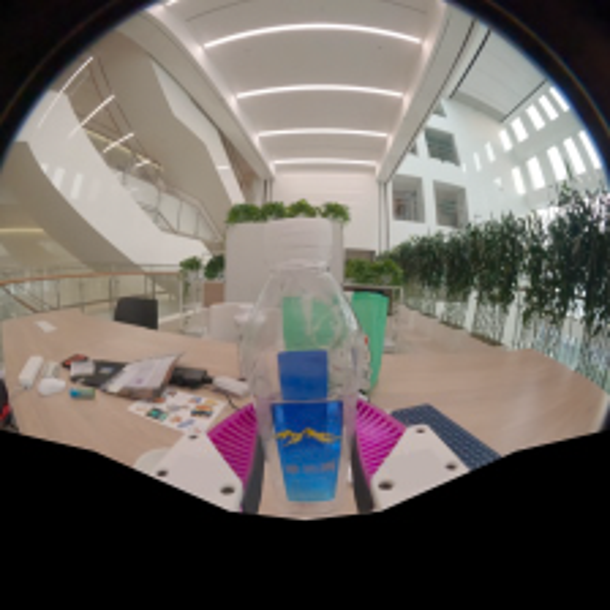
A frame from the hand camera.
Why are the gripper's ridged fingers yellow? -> They're actually pink, not yellow.
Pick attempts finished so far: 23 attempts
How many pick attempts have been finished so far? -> 23 attempts
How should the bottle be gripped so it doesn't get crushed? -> Gently, around its sides, keeping it upright.
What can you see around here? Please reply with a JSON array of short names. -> ["clear plastic bottle", "pink ridged gripper fingers", "wooden table", "blue keyboard-like object", "green object", "sheet of stickers", "black chair", "green plants", "staircase", "ceiling lights"]
Can you tell me whether the spot at pixel column 205, row 420 or the point at column 368, row 328 is closer to the camera? -> spot at pixel column 205, row 420
